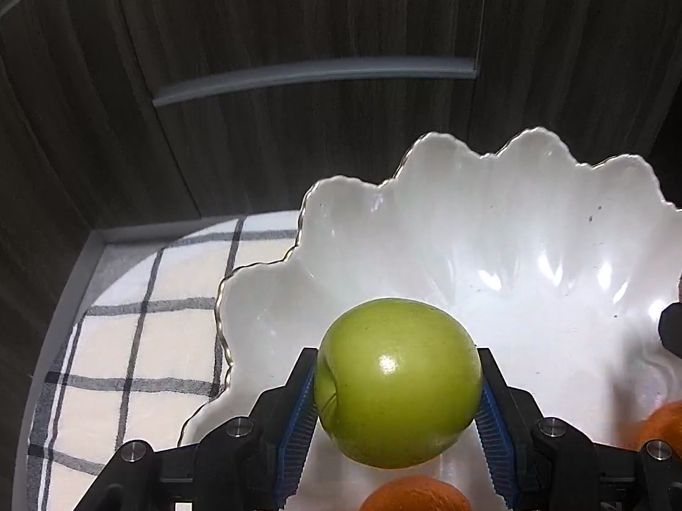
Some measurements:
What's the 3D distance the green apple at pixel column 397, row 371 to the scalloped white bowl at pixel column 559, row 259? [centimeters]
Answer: 16.0
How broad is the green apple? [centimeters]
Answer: 4.2
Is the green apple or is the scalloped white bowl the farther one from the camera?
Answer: scalloped white bowl
